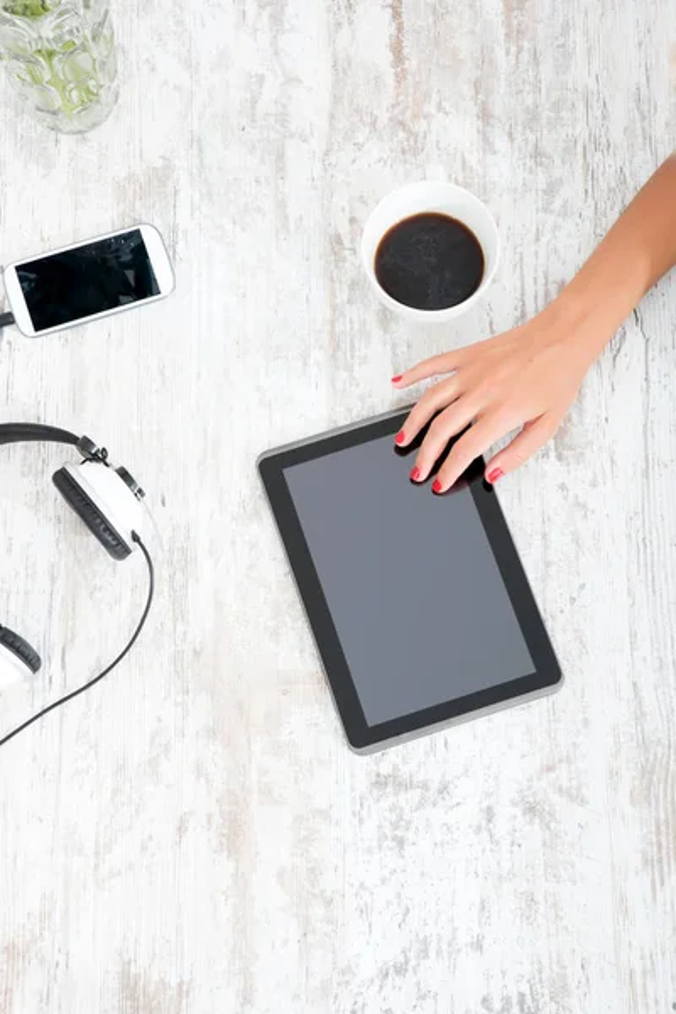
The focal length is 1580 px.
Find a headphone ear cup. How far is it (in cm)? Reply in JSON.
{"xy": [90, 514], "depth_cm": 117.7}
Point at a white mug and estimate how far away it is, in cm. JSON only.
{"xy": [440, 205], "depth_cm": 120.8}
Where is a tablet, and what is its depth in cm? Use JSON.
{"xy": [404, 585], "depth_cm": 122.0}
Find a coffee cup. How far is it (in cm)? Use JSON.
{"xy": [453, 245], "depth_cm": 121.4}
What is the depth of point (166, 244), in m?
1.259
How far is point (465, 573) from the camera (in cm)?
121.9
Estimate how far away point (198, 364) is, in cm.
125.2
